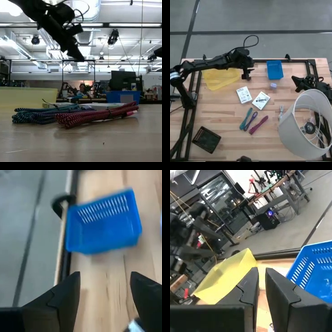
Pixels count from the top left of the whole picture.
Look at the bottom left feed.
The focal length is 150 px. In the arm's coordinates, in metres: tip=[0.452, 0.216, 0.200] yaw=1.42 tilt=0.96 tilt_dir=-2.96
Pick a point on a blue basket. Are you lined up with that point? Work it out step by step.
Blue basket: at (102, 221)
Where the gripper would land if lowered vertically: (144, 311)
Gap right in the picture ≈ -0.059 m
Gap up in the picture ≈ 0.209 m
Picture right, in the arm's axes = (cos(yaw), sin(yaw)) = (cos(1.42), sin(1.42)) = (0.150, 0.989)
Picture up, in the arm's axes = (-sin(yaw), cos(yaw)) = (-0.989, 0.150)
Move = gap right × picture right + gap up × picture up = -0.059 × (0.150, 0.989) + 0.209 × (-0.989, 0.150) = (-0.216, -0.027) m
Target = tip + move = (0.452, 0.216) + (-0.216, -0.027) = (0.236, 0.189) m
Distance to move = √((-0.216)² + (-0.027)²) = 0.218 m
Lined up (within 0.02 m)? 0.218 ≥ 0.02, so no
